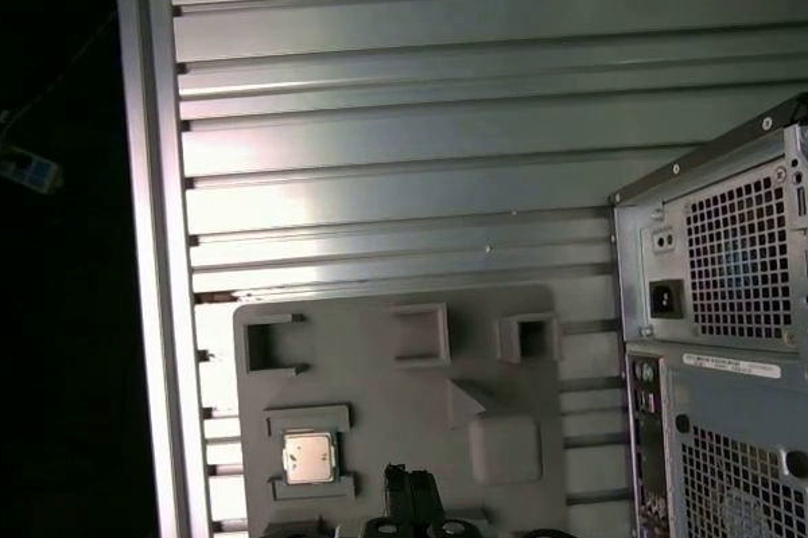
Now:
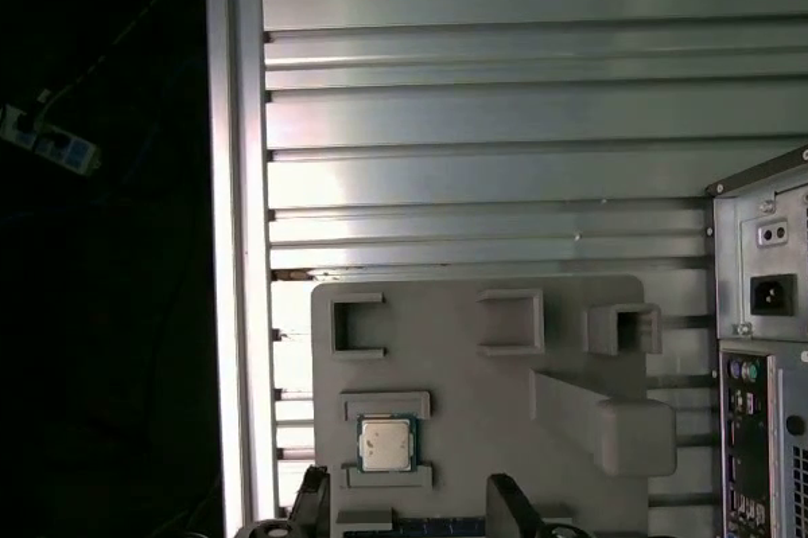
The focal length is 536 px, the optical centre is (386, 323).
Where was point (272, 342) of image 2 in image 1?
[199, 363]
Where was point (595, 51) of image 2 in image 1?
[498, 70]
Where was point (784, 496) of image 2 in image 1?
[677, 491]
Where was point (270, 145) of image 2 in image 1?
[188, 173]
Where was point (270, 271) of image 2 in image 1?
[193, 294]
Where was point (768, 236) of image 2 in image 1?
[661, 242]
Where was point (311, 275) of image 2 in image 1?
[235, 296]
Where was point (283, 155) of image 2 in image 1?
[202, 182]
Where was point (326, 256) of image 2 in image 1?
[249, 277]
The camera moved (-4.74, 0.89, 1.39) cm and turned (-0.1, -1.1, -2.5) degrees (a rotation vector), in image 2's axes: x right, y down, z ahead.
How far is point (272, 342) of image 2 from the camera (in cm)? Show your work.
Match in image 1: (199, 363)
Lens distortion: small
With the camera's turn undone = (199, 363) rotated by (0.1, 1.1, 2.5) degrees = (209, 354)
Parallax in x = 209 - 272 = -63 px
Pixels from centre = 209 - 386 = -177 px
Depth = (focal length · move right - pixels from centre · move ahead) / parallax = (536 · (-4.74) - (-177) · 1.39) / (-63) = (-2540.64 - (-246.03)) / (-63) = -2294.61 / (-63) = 36.4 cm
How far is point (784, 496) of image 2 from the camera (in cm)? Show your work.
Match in image 1: (677, 491)
Lens distortion: small
With the camera's turn undone = (677, 491) rotated by (0.1, 1.1, 2.5) degrees = (683, 505)
Parallax in x = 683 - 784 = -101 px
Pixels from centre = 683 - 386 = 297 px
Depth = (focal length · move right - pixels from centre · move ahead) / parallax = (536 · (-4.74) - 297 · 1.39) / (-101) = (-2540.64 - 412.83) / (-101) = -2953.47 / (-101) = 29.2 cm
